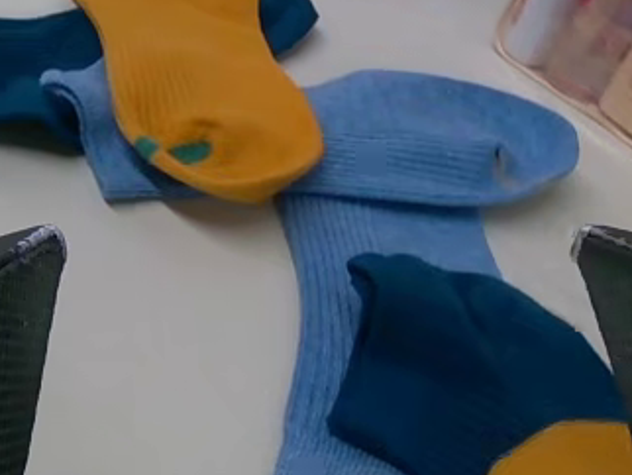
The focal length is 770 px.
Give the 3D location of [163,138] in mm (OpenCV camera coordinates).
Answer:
(-57, -36, 279)

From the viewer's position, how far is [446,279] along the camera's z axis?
25.2 centimetres

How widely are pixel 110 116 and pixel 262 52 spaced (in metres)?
0.091

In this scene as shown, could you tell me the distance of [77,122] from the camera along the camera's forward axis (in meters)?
0.282

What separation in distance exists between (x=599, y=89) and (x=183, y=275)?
10.24 inches

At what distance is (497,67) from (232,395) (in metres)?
0.276

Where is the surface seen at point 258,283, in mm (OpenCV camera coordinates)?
(-20, 15, 256)

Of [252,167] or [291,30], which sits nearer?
[252,167]

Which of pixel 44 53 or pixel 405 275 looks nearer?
pixel 405 275

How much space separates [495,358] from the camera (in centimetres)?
23.8

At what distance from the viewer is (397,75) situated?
1.131ft

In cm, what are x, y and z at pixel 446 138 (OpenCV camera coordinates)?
(5.3, -4.1, 32.1)

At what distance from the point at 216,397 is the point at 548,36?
0.292 m

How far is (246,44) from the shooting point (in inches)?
13.70

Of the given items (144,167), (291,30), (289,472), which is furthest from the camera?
(291,30)

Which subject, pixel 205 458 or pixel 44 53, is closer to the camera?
pixel 205 458

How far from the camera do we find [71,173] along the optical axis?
0.886 feet

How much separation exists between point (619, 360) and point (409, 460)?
12.1cm

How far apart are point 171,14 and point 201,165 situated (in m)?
0.113

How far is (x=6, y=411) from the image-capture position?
8.1cm

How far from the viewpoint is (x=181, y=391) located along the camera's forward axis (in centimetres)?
21.7

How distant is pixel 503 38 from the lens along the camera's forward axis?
1.419 feet

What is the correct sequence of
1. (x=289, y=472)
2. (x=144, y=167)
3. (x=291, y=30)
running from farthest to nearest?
(x=291, y=30), (x=144, y=167), (x=289, y=472)
